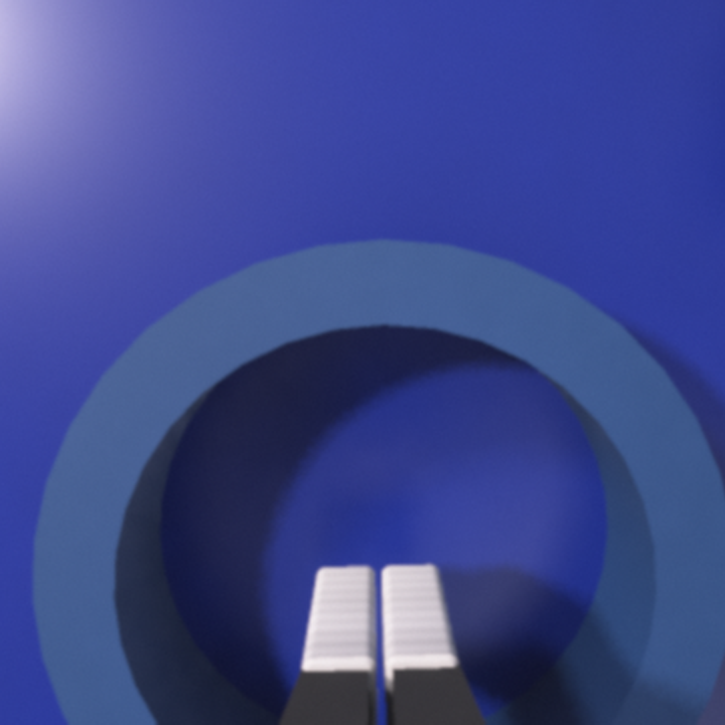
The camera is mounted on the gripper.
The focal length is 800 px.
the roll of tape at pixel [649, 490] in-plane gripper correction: Right: 37mm, up: 21mm
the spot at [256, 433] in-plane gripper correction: Left: 20mm, up: 24mm
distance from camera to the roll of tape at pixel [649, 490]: 111mm
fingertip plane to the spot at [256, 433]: 20mm
